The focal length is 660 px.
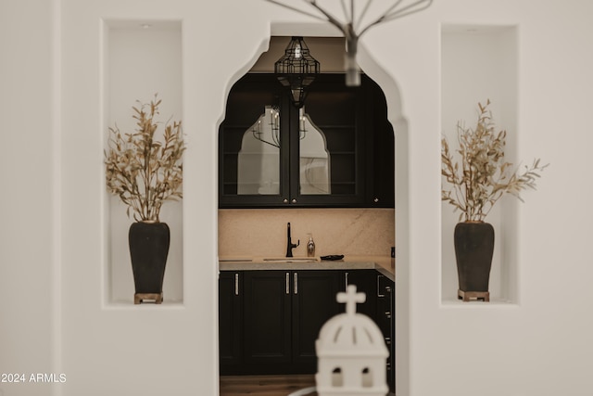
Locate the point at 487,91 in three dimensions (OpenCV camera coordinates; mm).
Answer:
(1179, -657, 4047)

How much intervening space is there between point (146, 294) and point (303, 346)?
97.7 inches

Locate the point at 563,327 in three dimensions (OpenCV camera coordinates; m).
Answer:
(1.57, 0.76, 3.85)

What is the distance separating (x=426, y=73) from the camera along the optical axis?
12.6 feet

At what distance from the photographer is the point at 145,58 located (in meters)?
3.93

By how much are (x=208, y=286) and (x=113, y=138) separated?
3.42 ft

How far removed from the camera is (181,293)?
3959 millimetres

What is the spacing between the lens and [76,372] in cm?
374

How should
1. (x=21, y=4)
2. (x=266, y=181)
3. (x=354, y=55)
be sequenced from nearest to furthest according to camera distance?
1. (x=354, y=55)
2. (x=21, y=4)
3. (x=266, y=181)

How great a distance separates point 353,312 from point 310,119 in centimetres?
421

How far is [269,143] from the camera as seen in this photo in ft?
20.2

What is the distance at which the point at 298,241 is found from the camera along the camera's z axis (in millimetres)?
6477

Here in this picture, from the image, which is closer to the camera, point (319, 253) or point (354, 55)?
point (354, 55)

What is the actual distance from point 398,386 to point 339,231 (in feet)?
8.69

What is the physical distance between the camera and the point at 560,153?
3881mm

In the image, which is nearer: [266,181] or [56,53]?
[56,53]

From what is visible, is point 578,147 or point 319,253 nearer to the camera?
point 578,147

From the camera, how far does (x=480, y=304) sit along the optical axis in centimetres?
384

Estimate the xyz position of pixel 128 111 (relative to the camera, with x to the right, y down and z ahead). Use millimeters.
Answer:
(-1003, -514, 3918)

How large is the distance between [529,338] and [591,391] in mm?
496

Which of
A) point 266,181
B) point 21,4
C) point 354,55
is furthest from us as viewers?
point 266,181

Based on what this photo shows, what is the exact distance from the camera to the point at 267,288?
19.3 ft

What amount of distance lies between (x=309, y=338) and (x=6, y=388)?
2.87m
